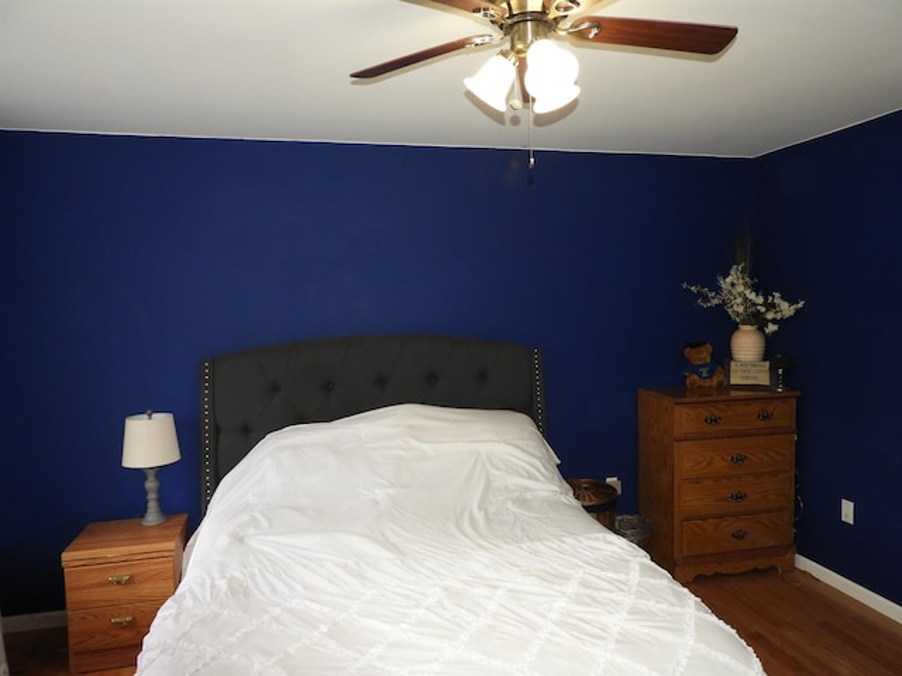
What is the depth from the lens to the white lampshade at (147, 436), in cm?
258.8
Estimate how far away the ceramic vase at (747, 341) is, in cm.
339.1
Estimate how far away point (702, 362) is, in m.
3.377
